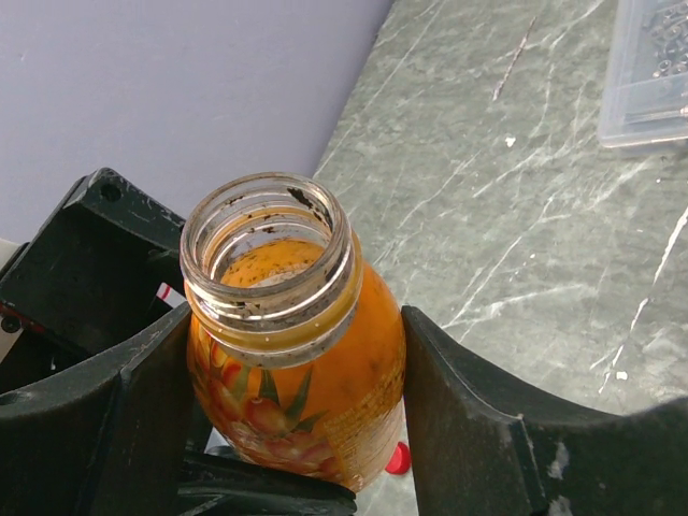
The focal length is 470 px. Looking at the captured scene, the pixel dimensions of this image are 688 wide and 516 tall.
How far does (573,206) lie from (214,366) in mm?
412

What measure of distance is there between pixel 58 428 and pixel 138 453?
0.031 metres

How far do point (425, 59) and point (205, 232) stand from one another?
0.624m

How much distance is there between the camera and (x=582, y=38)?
1.597 feet

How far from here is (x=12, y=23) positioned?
498mm

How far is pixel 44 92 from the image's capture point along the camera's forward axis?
1.749 feet

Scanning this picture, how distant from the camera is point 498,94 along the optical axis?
0.541 m

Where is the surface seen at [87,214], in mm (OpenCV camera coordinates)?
(-93, -16, 164)

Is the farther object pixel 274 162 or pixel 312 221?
pixel 274 162

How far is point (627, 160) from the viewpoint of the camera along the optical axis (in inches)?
16.41

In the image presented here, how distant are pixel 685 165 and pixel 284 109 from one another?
525 millimetres

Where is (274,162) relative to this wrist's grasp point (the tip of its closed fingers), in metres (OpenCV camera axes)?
(-0.098, -0.170, 0.590)

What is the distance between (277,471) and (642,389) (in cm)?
33.1

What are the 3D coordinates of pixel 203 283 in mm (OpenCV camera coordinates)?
(-29, 5, 96)

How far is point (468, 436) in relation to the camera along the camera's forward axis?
7.8 cm

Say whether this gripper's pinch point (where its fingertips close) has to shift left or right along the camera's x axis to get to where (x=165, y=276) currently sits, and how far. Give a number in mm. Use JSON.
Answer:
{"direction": "left", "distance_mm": 60}

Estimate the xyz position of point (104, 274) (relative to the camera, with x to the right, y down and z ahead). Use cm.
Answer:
(-9.1, 0.6, 17.2)

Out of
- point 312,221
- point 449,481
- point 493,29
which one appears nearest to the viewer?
point 449,481

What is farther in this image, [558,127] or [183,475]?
[558,127]

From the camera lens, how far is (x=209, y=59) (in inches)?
25.11

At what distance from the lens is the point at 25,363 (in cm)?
15.0

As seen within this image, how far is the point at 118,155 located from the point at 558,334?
21.93 inches

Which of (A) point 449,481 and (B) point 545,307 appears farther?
(B) point 545,307

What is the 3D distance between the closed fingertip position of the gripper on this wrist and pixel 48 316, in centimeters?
8.7

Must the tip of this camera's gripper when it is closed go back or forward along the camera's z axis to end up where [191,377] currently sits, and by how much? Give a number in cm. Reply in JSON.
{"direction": "back", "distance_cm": 2.7}

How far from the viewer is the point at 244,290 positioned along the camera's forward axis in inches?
3.71

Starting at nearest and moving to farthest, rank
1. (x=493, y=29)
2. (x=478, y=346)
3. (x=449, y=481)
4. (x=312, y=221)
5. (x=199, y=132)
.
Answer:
1. (x=449, y=481)
2. (x=312, y=221)
3. (x=478, y=346)
4. (x=493, y=29)
5. (x=199, y=132)
